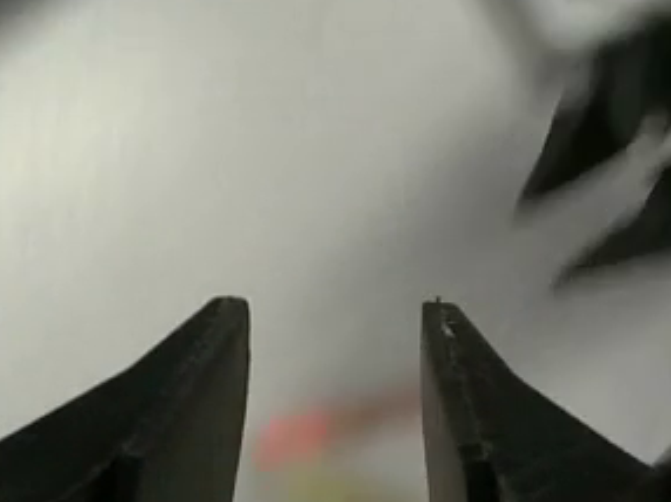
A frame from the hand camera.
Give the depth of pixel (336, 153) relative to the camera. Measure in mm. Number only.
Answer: 393
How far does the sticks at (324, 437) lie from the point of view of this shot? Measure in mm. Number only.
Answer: 380
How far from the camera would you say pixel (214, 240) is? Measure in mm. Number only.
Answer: 376
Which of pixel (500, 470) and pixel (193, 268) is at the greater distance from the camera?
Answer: pixel (193, 268)
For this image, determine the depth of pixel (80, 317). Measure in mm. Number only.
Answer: 360
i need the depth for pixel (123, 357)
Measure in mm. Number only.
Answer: 363
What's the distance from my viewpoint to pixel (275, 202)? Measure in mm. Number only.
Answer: 384
